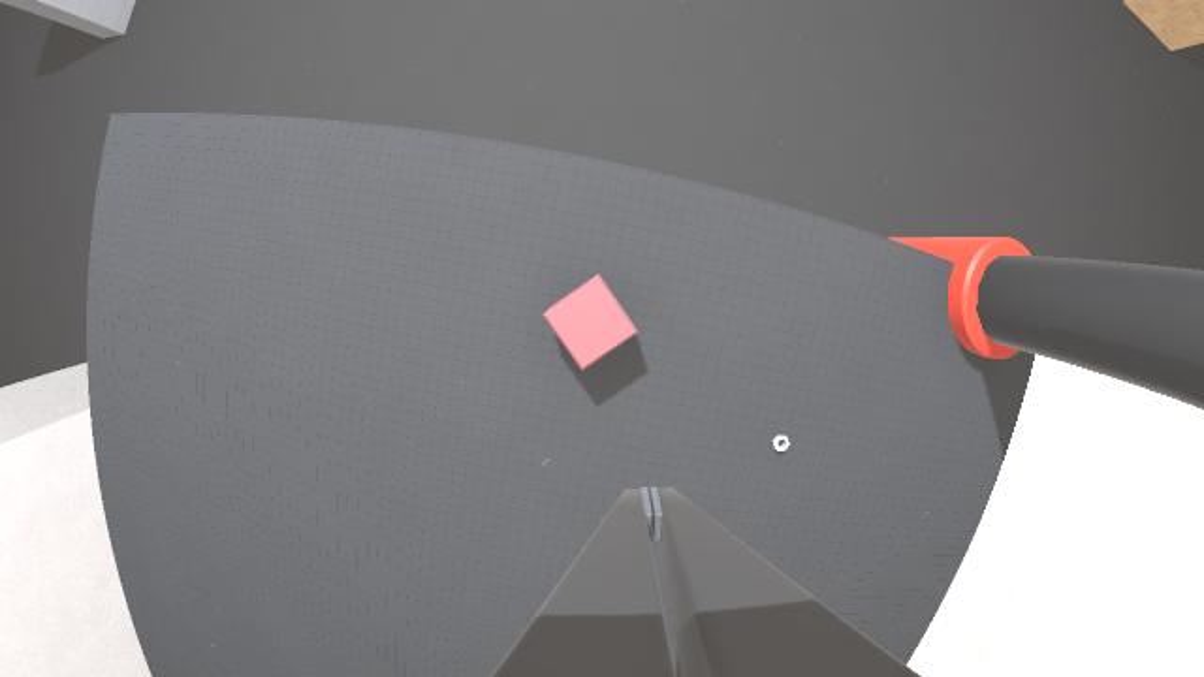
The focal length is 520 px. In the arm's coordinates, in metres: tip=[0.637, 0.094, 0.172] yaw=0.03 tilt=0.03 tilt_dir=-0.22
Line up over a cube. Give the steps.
Cube: at (589, 322)
Going straight down, the gripper lands at: (616, 359)
Gap right in the picture ≈ -0.015 m
Gap up in the picture ≈ 0.027 m
Picture right, in the arm's axes = (cos(yaw), sin(yaw)) = (cos(0.03), sin(0.03)) = (1.000, 0.030)
Picture up, in the arm's axes = (-sin(yaw), cos(yaw)) = (-0.030, 1.000)
Move = gap right * picture right + gap up * picture up = -0.015 * (1.000, 0.030) + 0.027 * (-0.030, 1.000) = (-0.016, 0.027) m
Goal = tip + move = (0.637, 0.094) + (-0.016, 0.027) = (0.621, 0.121) m
Length of the move = sqrt((-0.016)^2 + 0.027^2) = 0.031 m
Lined up before the move (within 0.02 m)? 0.031 >= 0.02, so no
